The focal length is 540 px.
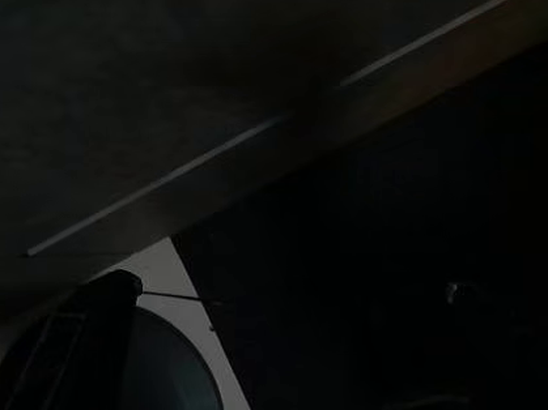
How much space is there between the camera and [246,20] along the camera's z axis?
21.5cm

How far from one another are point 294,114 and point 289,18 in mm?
169

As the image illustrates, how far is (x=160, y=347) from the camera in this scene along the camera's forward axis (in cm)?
68.7

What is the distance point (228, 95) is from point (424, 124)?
0.451 metres

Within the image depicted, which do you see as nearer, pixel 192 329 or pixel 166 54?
pixel 166 54

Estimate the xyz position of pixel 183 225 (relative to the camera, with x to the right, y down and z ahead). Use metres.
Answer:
(-0.113, 0.025, 0.670)

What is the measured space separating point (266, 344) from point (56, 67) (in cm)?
55.7

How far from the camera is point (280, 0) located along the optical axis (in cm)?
21.3

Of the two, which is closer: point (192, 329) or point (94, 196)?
point (94, 196)

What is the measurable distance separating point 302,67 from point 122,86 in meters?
0.124

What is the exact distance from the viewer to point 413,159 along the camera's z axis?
0.682m

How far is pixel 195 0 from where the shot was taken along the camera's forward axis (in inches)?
7.21

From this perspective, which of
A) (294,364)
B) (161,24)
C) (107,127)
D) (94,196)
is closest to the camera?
(161,24)

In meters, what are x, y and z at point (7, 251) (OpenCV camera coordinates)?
(-0.186, 0.032, 0.366)

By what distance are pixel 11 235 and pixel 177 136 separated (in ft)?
0.426

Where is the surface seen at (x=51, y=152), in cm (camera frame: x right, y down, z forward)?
(-10.2, -2.4, 24.2)

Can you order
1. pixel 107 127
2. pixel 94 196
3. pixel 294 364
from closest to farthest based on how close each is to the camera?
pixel 107 127
pixel 94 196
pixel 294 364

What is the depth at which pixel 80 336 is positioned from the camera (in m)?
0.080

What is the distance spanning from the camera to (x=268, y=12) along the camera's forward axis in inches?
8.58

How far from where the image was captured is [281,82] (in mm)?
314

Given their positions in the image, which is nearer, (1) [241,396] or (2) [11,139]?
(2) [11,139]

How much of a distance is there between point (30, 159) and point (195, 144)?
126 mm

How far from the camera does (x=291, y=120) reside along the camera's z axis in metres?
0.416
